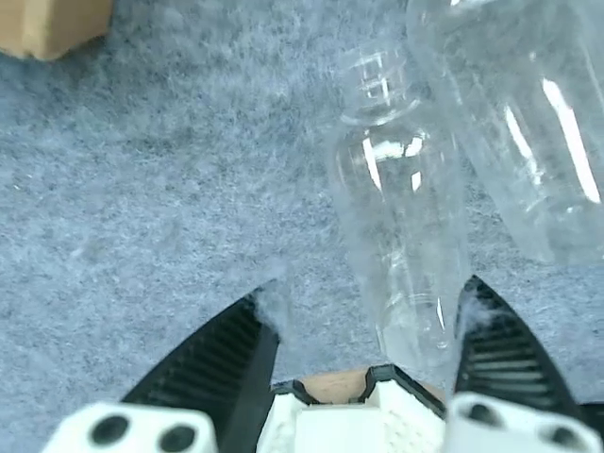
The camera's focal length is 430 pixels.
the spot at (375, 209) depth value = 16.8cm
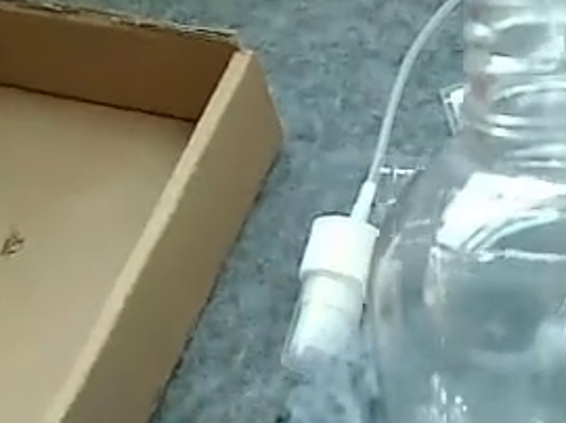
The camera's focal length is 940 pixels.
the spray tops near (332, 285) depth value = 25.2cm
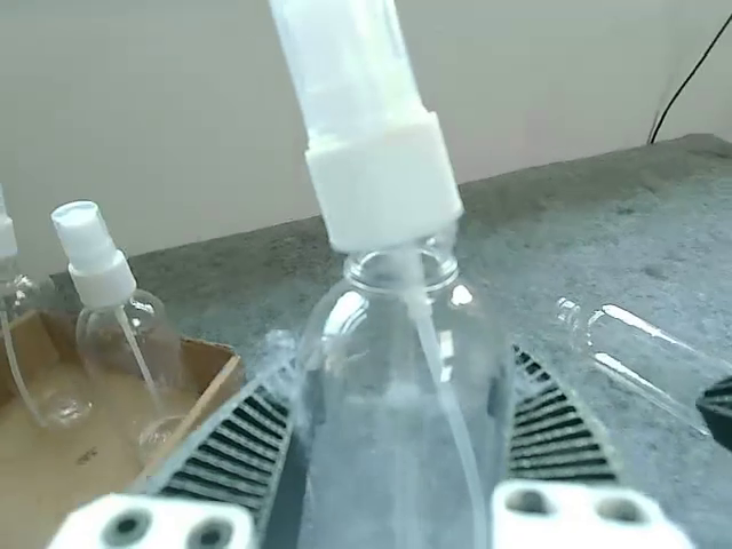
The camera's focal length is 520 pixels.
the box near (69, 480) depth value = 27.6cm
